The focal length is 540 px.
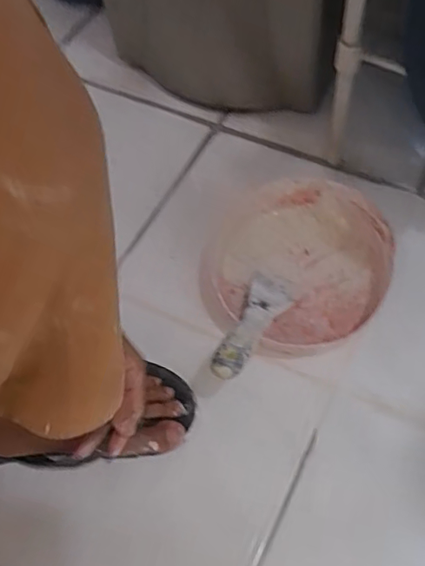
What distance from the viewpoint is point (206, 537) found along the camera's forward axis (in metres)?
0.529

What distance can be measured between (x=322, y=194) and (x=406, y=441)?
0.302 m

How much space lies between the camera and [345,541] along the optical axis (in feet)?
1.644

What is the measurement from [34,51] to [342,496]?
47.2cm

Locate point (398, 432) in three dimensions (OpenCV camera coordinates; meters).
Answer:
(0.195, 0.158, 0.539)

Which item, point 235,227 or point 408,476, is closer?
point 408,476

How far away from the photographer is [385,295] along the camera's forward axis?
603 millimetres

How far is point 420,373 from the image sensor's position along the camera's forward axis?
575mm

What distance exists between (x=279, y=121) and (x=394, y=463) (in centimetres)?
48.6

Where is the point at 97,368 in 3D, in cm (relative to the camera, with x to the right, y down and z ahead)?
(-7.3, 5.8, 36.6)

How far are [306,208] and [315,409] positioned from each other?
0.251m

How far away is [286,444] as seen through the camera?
55.2 centimetres

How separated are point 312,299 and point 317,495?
22.3 centimetres

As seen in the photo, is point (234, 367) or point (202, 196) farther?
point (202, 196)

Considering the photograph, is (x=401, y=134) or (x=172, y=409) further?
(x=401, y=134)

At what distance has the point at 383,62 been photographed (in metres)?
0.585

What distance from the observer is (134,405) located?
51.6 centimetres

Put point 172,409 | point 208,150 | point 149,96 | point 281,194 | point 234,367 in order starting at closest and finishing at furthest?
point 234,367 → point 172,409 → point 281,194 → point 208,150 → point 149,96

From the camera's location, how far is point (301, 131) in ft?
2.473

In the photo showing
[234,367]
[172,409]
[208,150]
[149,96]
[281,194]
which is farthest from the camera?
[149,96]

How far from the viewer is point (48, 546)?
53.8cm

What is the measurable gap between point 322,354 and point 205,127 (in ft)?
1.290

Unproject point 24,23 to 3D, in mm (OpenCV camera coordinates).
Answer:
(-64, -91, 210)
